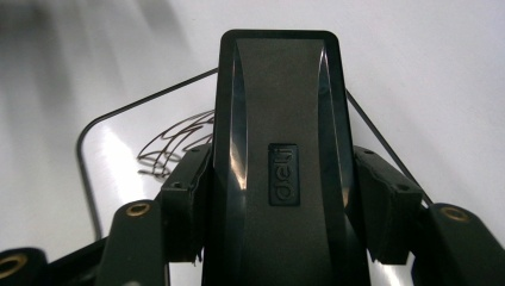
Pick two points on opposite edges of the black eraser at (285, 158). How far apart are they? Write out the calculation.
Physical size ≈ 4.2 cm
Opposite edges: (213, 154), (351, 162)
Size in pixels = √((351 - 213)² + (162 - 154)²) = 138 px
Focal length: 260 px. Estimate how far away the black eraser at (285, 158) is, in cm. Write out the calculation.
Depth = focal length × physical size / size in pixels = 260 × 4.2 / 138 = 7.9 cm
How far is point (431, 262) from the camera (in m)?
0.054
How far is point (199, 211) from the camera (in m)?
0.068
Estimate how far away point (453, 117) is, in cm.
15.7
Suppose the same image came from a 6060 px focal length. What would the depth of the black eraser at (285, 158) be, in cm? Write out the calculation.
Depth = focal length × physical size / size in pixels = 6060 × 4.2 / 138 = 184.4 cm
